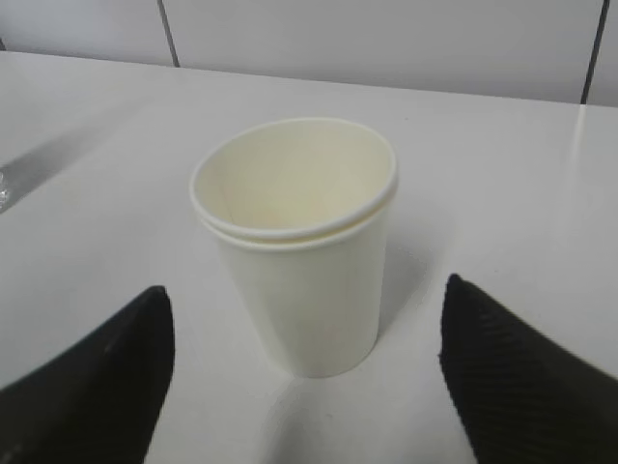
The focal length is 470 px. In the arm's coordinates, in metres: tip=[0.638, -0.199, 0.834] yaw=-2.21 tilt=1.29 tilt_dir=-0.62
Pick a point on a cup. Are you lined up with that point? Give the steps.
Cup: pixel (296, 243)
Going straight down, the gripper lands at: (324, 453)
Error right in the picture ≈ -0.003 m
Error up in the picture ≈ 0.028 m
Picture right, in the arm's axes = (cos(yaw), sin(yaw)) = (cos(-2.21), sin(-2.21)) = (-0.597, -0.803)
Picture up, in the arm's axes = (-sin(yaw), cos(yaw)) = (0.803, -0.597)
Move = error right * picture right + error up * picture up = -0.003 * (-0.597, -0.803) + 0.028 * (0.803, -0.597) = (0.024, -0.014) m
Target = tip + move = (0.638, -0.199) + (0.024, -0.014) = (0.662, -0.213) m
Length of the move = sqrt(0.024^2 + (-0.014)^2) = 0.028 m
Lined up (within 0.02 m)? 0.028 >= 0.02, so no
